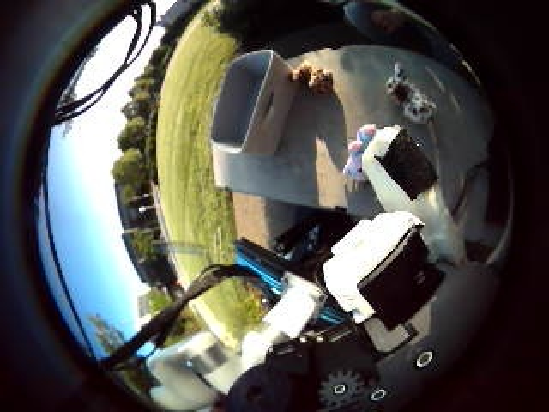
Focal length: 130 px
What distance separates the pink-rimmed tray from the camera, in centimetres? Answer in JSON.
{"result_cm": null}
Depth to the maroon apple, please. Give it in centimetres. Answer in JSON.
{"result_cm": null}
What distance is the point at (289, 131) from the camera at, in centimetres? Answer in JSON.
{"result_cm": 43.3}
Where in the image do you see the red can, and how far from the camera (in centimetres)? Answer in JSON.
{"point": null, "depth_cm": null}
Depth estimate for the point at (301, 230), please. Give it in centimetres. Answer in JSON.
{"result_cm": 48.4}
